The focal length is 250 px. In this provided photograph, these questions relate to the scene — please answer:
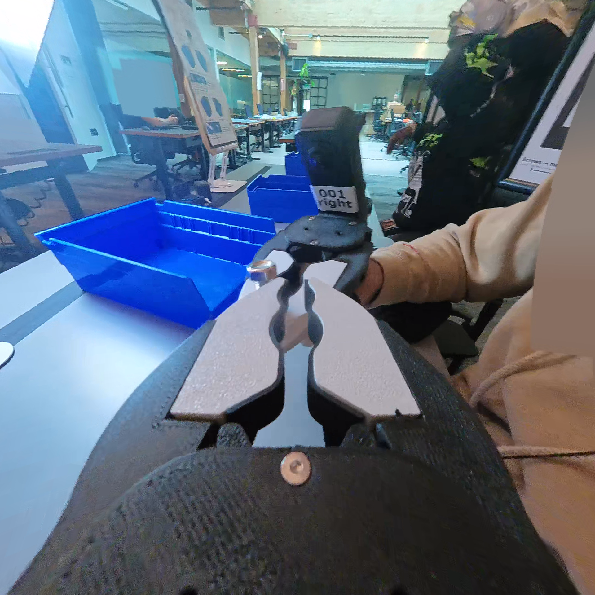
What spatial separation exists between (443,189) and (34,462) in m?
1.02

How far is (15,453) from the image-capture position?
0.23 m

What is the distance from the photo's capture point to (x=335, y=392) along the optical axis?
0.07m

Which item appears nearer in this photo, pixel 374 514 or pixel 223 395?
pixel 374 514

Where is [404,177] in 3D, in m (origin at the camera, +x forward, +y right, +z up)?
(4.291, 1.846, 2.070)

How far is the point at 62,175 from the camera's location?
1821 millimetres

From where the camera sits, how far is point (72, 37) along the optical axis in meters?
4.12

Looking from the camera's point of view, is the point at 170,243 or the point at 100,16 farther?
the point at 100,16

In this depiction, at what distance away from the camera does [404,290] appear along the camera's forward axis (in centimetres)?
32.9

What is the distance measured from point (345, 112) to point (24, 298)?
0.54 metres

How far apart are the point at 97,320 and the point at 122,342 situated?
7.4 cm

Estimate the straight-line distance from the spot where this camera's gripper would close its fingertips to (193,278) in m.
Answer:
0.37

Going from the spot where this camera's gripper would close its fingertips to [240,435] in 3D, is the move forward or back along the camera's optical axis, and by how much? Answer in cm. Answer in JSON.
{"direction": "back", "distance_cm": 8.6}

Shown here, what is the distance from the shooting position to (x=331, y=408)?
70 millimetres

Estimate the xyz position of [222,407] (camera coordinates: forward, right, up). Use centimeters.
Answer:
(6.5, -1.9, -2.9)

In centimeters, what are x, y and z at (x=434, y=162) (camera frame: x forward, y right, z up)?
(77.1, 42.2, 41.6)

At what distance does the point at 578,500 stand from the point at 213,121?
1.26m

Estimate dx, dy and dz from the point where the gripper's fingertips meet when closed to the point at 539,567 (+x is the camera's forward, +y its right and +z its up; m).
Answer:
(-0.103, 0.040, -0.053)

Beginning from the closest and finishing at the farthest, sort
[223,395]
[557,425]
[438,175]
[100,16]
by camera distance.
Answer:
[223,395] → [557,425] → [438,175] → [100,16]

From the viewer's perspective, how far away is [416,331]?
35.5cm

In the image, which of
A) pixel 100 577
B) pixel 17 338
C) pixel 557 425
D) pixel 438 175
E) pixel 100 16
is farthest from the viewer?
pixel 100 16

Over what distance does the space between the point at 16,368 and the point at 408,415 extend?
43.7 cm

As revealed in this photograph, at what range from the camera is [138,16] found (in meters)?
4.59

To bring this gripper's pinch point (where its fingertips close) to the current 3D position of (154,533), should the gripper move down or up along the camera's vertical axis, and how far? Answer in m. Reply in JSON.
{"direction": "down", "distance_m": 0.048}

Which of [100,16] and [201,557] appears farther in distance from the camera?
[100,16]

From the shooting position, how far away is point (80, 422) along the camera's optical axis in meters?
0.25

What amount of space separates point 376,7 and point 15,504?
25.816 feet
